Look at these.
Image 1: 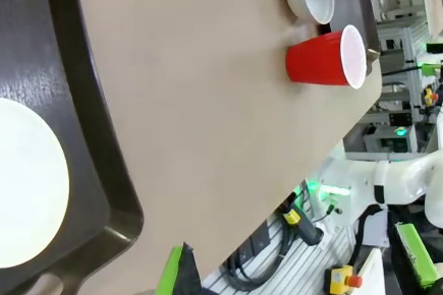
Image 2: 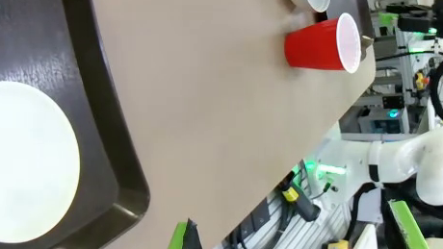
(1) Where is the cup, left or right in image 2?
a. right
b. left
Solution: a. right
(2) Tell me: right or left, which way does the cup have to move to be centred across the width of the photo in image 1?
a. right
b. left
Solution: b. left
